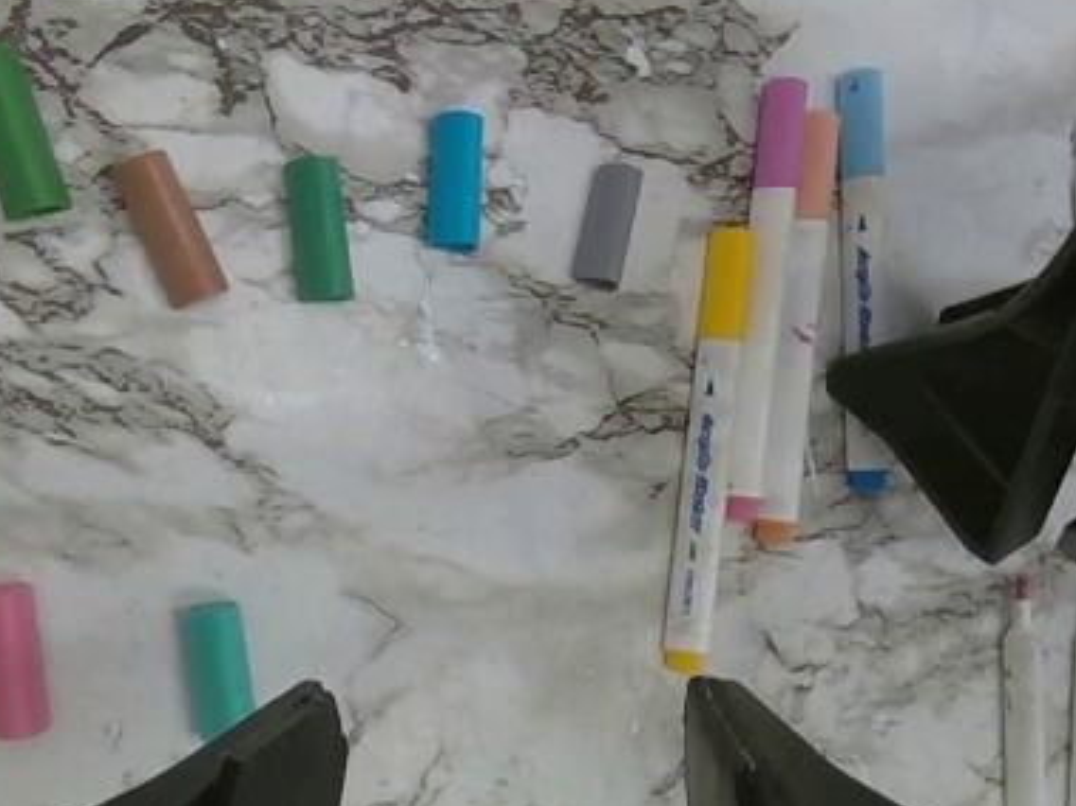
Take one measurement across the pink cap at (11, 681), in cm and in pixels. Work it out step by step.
Actual size ≈ 3.1 cm
Edges: (1, 586), (18, 738)
Size in pixels = sqrt((18 - 1)^2 + (738 - 586)^2) = 153 px
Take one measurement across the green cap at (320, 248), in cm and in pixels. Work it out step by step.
Actual size ≈ 3.1 cm
Edges: (310, 156), (326, 300)
Size in pixels = sqrt((326 - 310)^2 + (300 - 156)^2) = 145 px
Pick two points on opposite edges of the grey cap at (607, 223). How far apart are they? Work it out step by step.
Actual size ≈ 3.1 cm
Edges: (595, 282), (621, 163)
Size in pixels = sqrt((621 - 595)^2 + (282 - 163)^2) = 122 px
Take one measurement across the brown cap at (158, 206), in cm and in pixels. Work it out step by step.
Actual size ≈ 3.0 cm
Edges: (134, 156), (203, 299)
Size in pixels = sqrt((203 - 134)^2 + (299 - 156)^2) = 159 px
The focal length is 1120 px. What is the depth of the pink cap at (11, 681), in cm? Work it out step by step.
Distance = focal length * actual size / size in pixels = 1120 * 3.1 / 153 = 22.7 cm
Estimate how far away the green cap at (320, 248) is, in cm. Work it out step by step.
Distance = focal length * actual size / size in pixels = 1120 * 3.1 / 145 = 23.9 cm
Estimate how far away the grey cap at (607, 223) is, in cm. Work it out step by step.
Distance = focal length * actual size / size in pixels = 1120 * 3.1 / 122 = 28.5 cm
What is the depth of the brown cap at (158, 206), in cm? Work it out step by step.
Distance = focal length * actual size / size in pixels = 1120 * 3.0 / 159 = 21.1 cm
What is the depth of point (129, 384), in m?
0.233
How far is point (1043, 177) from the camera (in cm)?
37.7
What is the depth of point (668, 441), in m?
0.308
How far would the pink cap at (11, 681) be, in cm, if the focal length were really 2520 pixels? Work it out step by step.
Distance = focal length * actual size / size in pixels = 2520 * 3.1 / 153 = 51.1 cm
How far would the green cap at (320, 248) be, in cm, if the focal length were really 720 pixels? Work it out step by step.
Distance = focal length * actual size / size in pixels = 720 * 3.1 / 145 = 15.4 cm
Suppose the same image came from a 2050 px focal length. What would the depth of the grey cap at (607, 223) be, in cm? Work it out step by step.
Distance = focal length * actual size / size in pixels = 2050 * 3.1 / 122 = 52.1 cm
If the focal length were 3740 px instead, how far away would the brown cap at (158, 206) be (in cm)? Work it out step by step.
Distance = focal length * actual size / size in pixels = 3740 * 3.0 / 159 = 70.6 cm
